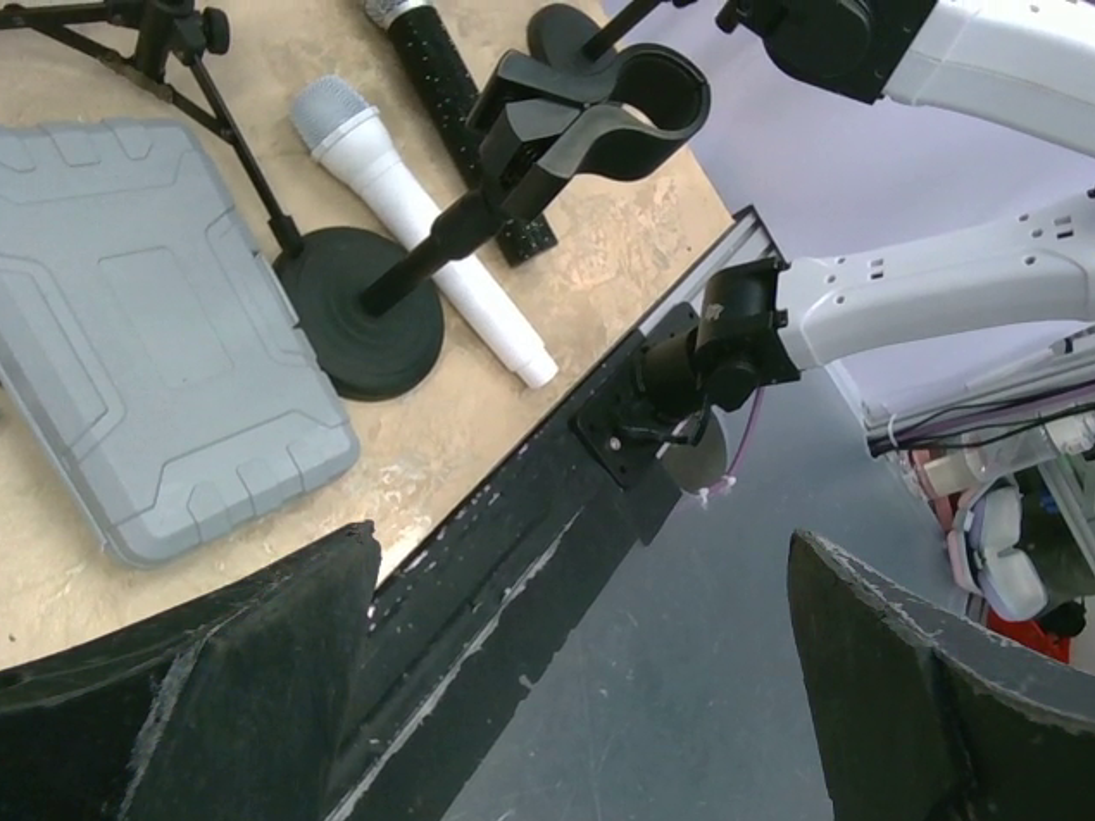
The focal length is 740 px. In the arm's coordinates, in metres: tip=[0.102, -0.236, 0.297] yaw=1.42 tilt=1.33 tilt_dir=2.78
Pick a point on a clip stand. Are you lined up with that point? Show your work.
Clip stand: pixel (573, 130)
Going straight down, the gripper lands at: (198, 653)
Gap right in the picture ≈ 0.033 m
Gap up in the picture ≈ 0.173 m
Picture right, in the arm's axes = (cos(yaw), sin(yaw)) = (cos(1.42), sin(1.42)) = (0.150, 0.989)
Picture up, in the arm's axes = (-sin(yaw), cos(yaw)) = (-0.989, 0.150)
Move = gap right × picture right + gap up × picture up = 0.033 × (0.150, 0.989) + 0.173 × (-0.989, 0.150) = (-0.166, 0.059) m
Goal = tip + move = (0.102, -0.236) + (-0.166, 0.059) = (-0.064, -0.177) m
Distance to move = √((-0.166)² + 0.059²) = 0.176 m
Lined up (within 0.02 m)? 0.176 ≥ 0.02, so no
